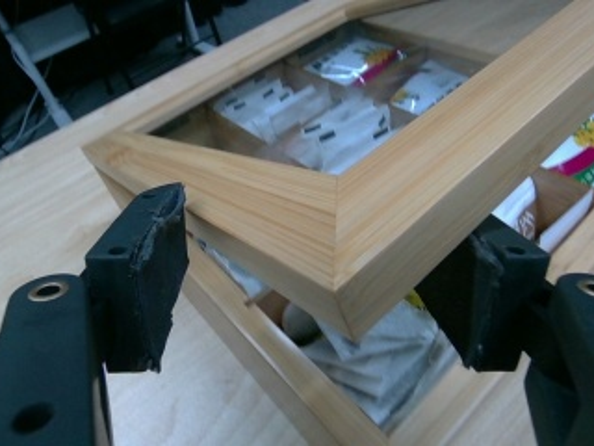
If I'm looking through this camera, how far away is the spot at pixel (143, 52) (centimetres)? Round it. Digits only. 211
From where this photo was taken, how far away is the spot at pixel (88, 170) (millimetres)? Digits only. 358
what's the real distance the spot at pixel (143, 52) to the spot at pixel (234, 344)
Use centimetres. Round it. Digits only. 228
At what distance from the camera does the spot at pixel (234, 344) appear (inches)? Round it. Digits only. 8
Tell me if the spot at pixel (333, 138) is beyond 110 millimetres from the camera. yes
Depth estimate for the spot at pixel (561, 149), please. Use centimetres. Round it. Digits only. 21
